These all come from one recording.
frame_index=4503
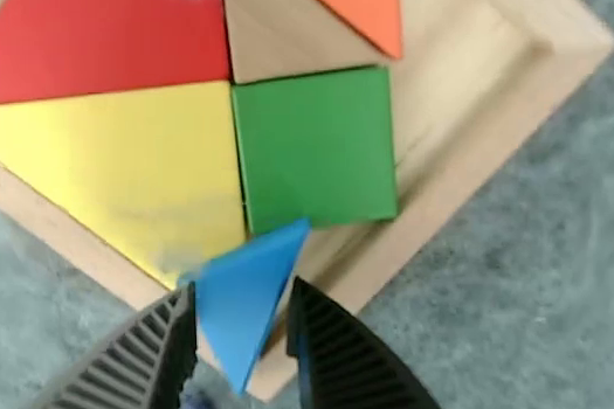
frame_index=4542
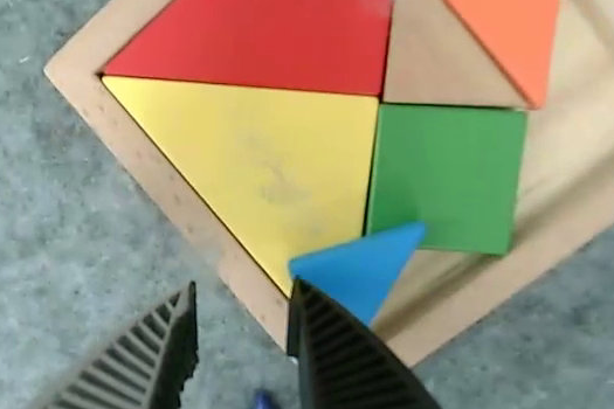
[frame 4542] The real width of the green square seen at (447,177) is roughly four centimetres.
